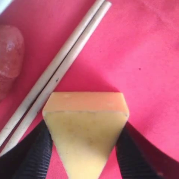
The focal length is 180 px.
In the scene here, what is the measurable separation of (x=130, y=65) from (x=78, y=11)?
0.166 ft

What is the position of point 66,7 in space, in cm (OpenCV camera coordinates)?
(-1.6, -5.5, 12.0)

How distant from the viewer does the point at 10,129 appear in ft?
0.492

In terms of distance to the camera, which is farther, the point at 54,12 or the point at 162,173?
the point at 54,12

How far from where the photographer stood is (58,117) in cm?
10.6

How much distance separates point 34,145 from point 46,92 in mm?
56

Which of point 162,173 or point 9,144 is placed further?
point 9,144

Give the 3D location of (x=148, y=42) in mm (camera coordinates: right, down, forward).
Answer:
(39, -31, 123)

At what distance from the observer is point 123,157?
104 millimetres

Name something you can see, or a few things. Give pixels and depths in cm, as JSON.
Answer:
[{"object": "chopsticks", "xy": [58, 74], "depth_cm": 13.3}, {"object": "yellow cheese wedge", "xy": [86, 127], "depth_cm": 10.8}]

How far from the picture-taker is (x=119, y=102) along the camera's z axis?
0.116 m

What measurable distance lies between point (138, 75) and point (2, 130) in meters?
0.115

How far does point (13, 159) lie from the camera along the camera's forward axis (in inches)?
2.99

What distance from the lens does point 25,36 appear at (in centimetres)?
12.8

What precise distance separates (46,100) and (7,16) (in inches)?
2.58

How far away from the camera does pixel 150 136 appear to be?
0.143m

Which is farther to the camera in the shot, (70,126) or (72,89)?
(72,89)

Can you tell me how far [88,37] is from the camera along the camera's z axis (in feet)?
0.408
